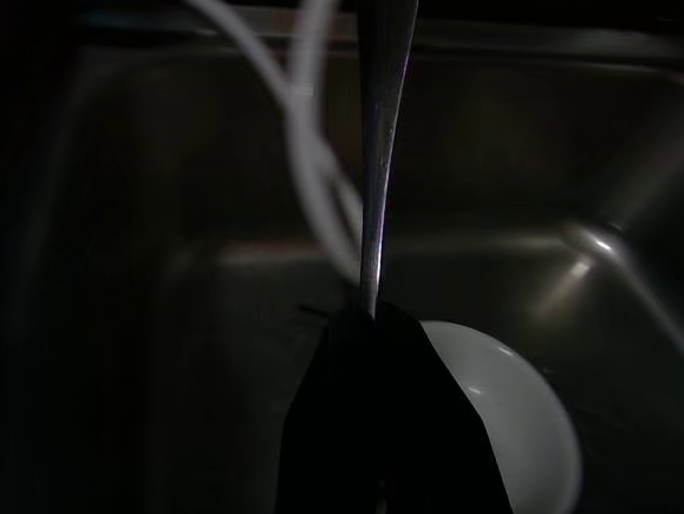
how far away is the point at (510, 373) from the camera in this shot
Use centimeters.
36.3 cm.
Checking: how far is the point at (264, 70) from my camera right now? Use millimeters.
276 mm.
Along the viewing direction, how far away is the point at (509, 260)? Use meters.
0.448 m.
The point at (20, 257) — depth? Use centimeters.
17.4 cm.
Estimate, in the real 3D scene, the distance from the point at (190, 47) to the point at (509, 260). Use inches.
12.9 in.
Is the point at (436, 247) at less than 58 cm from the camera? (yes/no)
Yes.
